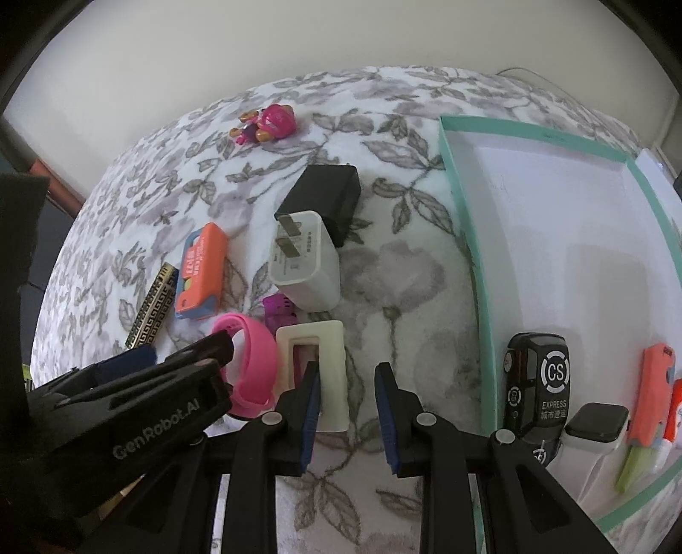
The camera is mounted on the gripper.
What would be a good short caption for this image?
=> Gripper over a floral cloth of small objects
Which object has the greater depth, point (380, 83) or the white charger at (305, 264)? Use a full sentence.
=> Given point (380, 83) and the white charger at (305, 264), the farther one from the lens is point (380, 83).
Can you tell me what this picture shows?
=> A black robotic gripper reaches over a floral-patterned cloth scattered with small items, including a white plug and a pink ring-shaped object, beside a white tray with a teal rim holding a toy car and other things.
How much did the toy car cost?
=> Can't tell from the photo.
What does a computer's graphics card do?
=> It processes and produces the images that appear on the screen.
I want to know how far the black charger at (324, 200) is from the camera. Answer in m. No need to be exact. Use a full sentence.
=> In this image, the depth of the black charger at (324, 200) is roughly 0.15 m.
Checking: how far is the white charger at (305, 264) from the teal-rimmed box at (554, 222) in m? No need to be exact. Use a full sentence.
=> The white charger at (305, 264) and the teal-rimmed box at (554, 222) sit about 0.18 m from each other.
